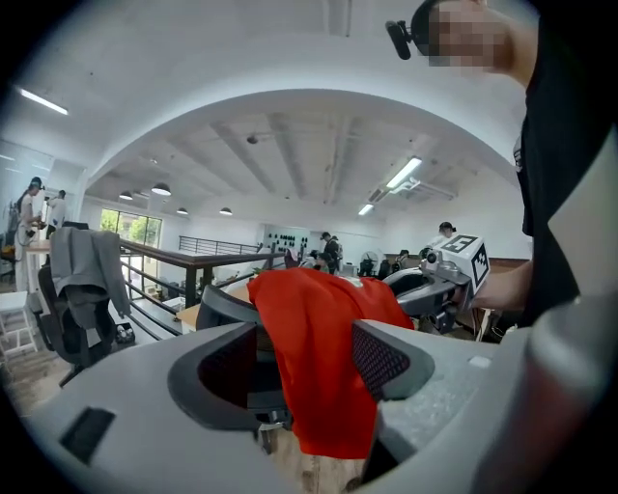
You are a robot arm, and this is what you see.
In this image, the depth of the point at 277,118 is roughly 2.2 metres.
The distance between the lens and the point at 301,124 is 2.3 metres.
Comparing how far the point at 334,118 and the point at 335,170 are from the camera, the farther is the point at 335,170.
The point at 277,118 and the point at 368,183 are 3.1 metres apart.
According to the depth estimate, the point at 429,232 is 3.3 metres from the camera.
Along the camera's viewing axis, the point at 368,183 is 4.1 metres out.
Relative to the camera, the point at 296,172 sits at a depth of 4.3 metres.
